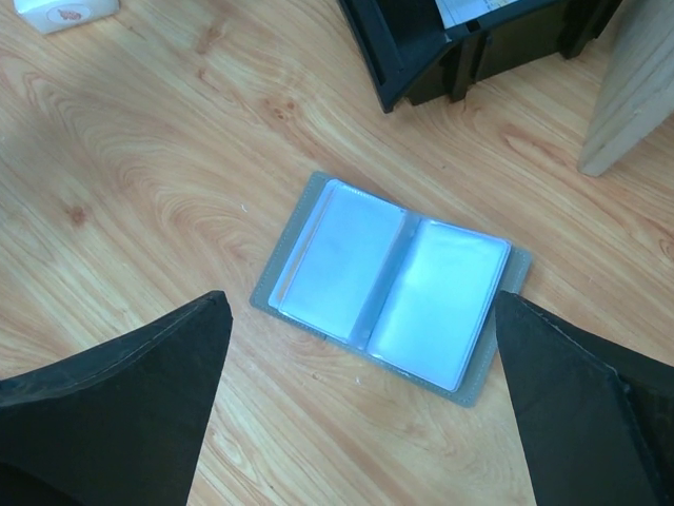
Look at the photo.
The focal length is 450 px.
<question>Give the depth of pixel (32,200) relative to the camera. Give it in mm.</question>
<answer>350 millimetres</answer>
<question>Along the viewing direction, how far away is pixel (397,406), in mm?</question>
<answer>286 millimetres</answer>
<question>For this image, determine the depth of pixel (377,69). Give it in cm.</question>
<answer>29.9 centimetres</answer>
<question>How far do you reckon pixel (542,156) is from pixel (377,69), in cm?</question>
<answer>13.0 centimetres</answer>
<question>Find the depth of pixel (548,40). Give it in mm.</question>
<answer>295 millimetres</answer>
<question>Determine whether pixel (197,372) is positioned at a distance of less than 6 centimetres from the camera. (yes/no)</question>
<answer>no</answer>
